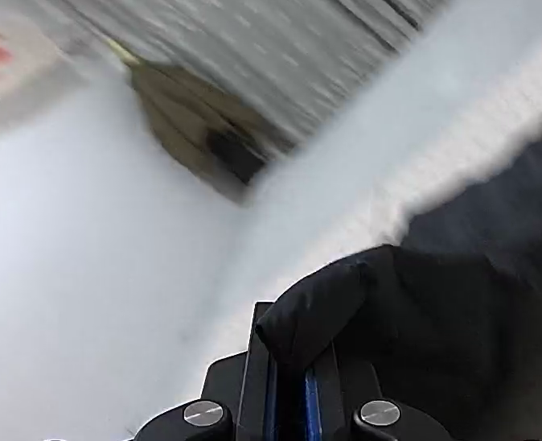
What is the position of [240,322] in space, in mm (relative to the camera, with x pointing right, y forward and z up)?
(-67, 1080, -225)

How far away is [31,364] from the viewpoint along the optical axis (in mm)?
1516

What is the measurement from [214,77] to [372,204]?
2.094 m

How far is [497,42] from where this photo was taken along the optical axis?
86.7cm

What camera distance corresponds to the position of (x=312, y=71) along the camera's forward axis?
8.653 feet

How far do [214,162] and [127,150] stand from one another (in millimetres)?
533

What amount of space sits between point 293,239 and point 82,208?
1.232m

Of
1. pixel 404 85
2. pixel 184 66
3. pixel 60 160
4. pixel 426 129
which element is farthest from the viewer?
pixel 184 66

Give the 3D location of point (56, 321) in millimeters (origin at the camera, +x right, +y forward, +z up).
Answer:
(-783, 1671, -378)

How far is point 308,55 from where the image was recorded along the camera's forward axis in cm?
259.5

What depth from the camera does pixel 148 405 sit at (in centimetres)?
170.4

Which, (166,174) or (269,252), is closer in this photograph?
(269,252)

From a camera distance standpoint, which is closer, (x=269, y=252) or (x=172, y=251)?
(x=269, y=252)

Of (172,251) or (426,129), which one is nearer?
(426,129)

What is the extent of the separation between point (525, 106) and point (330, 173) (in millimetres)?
704

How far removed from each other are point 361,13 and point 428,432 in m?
2.622

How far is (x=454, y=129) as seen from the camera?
2.626ft

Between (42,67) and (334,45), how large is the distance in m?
1.588

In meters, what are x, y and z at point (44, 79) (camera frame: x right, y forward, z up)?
(-1.196, 2.333, 0.718)

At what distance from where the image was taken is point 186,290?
2.148 meters

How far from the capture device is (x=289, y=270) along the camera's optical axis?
1037mm

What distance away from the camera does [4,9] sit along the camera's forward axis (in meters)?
2.425

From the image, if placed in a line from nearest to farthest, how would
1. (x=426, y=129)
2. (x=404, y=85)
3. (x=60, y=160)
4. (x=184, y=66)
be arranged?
(x=426, y=129)
(x=404, y=85)
(x=60, y=160)
(x=184, y=66)
